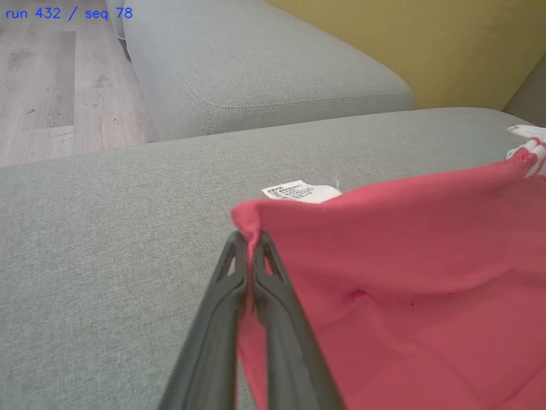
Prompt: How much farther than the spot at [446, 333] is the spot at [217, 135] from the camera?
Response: That's about 6.9 in.

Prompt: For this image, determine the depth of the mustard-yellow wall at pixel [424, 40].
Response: Around 27.7 in.

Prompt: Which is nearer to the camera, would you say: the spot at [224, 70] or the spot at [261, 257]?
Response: The nearer one is the spot at [261, 257].

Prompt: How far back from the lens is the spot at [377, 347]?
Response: It's about 6.7 in away.

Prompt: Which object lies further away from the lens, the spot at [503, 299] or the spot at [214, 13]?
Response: The spot at [214, 13], it's more distant.

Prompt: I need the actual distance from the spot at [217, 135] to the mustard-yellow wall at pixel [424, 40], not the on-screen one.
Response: I get 24.9 in.

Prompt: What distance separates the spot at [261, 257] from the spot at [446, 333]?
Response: Just about 6.6 in.

